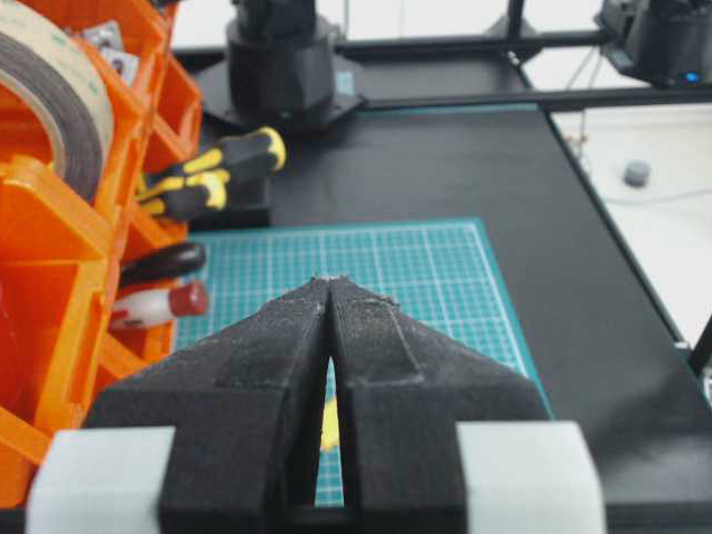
Please verify whether the lens is less than 21 centimetres from the spot at [269, 131]. Answer: no
Depth to the spot at [578, 286], please. Answer: 63.1 centimetres
The spot at [646, 414] is how far from the camera? Answer: 52.7 centimetres
The spot at [66, 175]: less than 71 centimetres from camera? Answer: yes
Not the pixel distance, the real one: how far is the spot at [66, 175] from the spot at [578, 286]? Answer: 46.3 centimetres
Estimate depth: the spot at [346, 139]. Answer: 80.3 centimetres
Find the real distance, not the image one, between the spot at [600, 459] and the spot at [269, 131]. Answer: 31.9 centimetres
